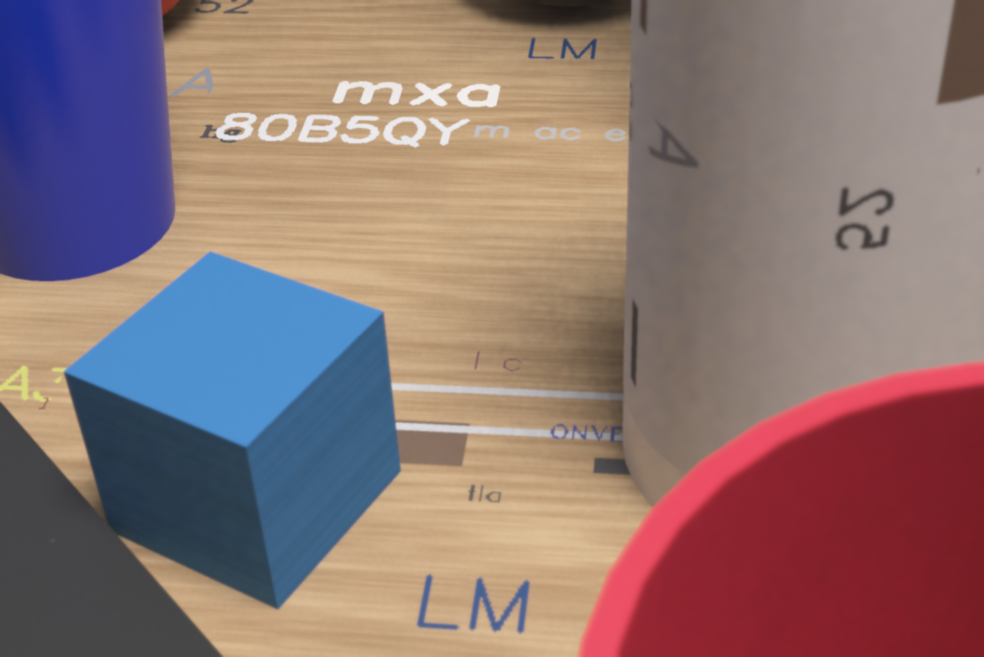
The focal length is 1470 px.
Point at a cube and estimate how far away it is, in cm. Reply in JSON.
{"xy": [239, 424], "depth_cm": 23.8}
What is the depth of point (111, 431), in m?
0.253
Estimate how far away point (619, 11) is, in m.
0.430
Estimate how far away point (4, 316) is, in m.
0.328
